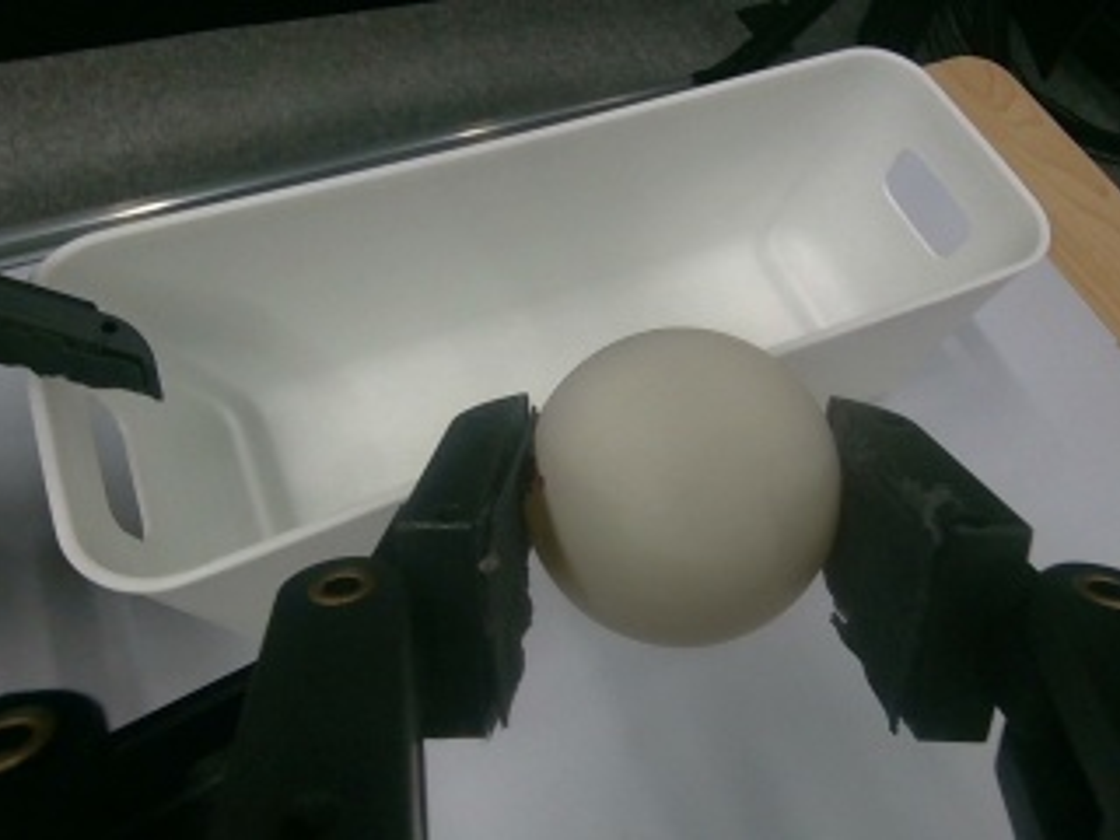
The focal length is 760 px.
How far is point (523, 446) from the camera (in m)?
0.093
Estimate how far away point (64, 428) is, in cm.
17.4
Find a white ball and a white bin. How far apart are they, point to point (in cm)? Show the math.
White ball: at (680, 512), depth ≈ 8.3 cm
White bin: at (789, 208), depth ≈ 31.8 cm
Difference across the image ≈ 12.1 cm
Depth difference = 31.8 - 8.3 = 23.5 cm
Straight-line distance = sqrt(difference across the image^2 + depth difference^2) = sqrt(12.1^2 + 23.5^2) = 26.4 cm
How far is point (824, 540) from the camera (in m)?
0.090
